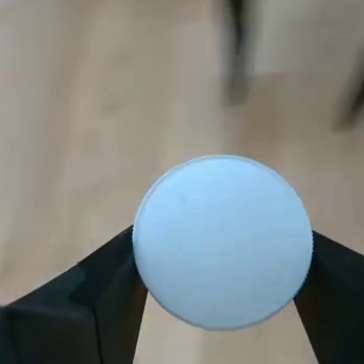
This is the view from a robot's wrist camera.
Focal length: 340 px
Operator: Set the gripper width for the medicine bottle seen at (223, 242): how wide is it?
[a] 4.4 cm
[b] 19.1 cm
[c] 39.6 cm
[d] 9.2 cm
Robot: a
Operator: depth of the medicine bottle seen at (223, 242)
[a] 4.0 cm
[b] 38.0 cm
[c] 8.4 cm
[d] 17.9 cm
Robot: c
